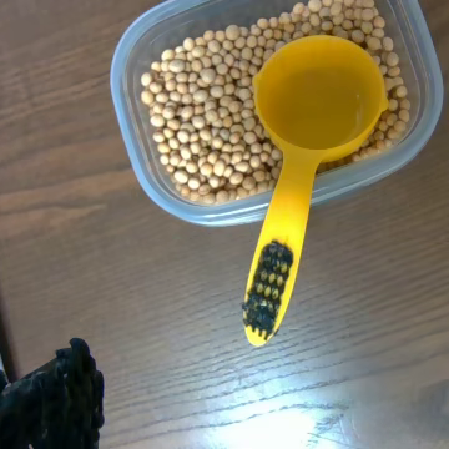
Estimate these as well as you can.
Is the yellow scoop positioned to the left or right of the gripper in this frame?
right
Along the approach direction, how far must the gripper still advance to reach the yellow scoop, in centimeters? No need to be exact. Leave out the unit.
16
